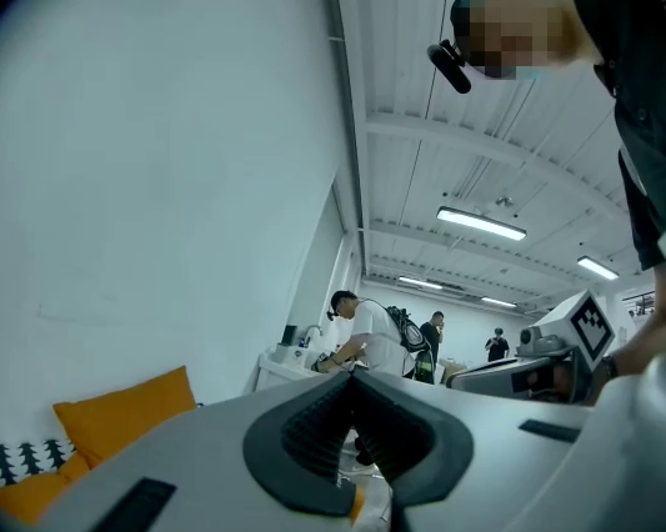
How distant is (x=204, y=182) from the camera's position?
50.3 cm

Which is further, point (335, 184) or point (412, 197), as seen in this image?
point (412, 197)

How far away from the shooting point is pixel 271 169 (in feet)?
2.647

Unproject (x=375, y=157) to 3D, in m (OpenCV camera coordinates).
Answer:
(0.463, -1.235, 1.962)

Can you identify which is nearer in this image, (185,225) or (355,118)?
(185,225)

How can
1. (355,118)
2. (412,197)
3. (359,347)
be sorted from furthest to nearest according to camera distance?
1. (412,197)
2. (355,118)
3. (359,347)

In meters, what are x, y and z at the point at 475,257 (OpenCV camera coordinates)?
(2.779, -0.197, 3.127)

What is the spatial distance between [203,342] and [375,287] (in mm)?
4546

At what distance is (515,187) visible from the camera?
4.885 feet

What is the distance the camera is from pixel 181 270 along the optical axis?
48.8cm

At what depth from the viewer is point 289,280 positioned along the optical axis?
121.7 cm

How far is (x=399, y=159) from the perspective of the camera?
73.30 inches

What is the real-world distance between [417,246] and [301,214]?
116.02 inches

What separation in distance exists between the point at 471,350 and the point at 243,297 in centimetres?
544.4

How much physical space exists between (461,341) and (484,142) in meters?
4.650

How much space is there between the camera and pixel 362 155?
1.745 metres

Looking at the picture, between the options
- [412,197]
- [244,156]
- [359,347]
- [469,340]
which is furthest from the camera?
[469,340]

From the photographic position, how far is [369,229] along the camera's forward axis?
3.180 m

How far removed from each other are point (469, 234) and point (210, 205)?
3.335 metres

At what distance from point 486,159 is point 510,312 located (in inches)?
195.19

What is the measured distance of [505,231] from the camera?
175.1cm

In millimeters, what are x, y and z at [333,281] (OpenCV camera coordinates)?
(-1, 246, 2963)

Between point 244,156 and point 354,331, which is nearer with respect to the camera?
point 244,156
